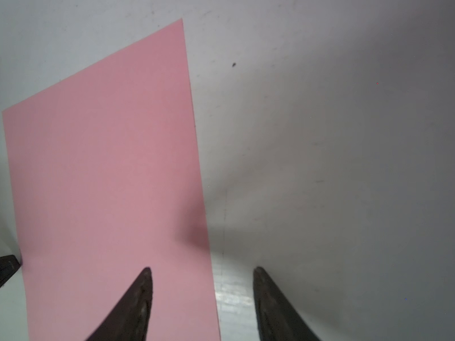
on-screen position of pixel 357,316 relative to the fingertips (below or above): below
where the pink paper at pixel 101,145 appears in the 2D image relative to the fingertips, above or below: above
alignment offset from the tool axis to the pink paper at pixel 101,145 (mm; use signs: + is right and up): [-70, +42]
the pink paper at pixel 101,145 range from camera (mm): 136
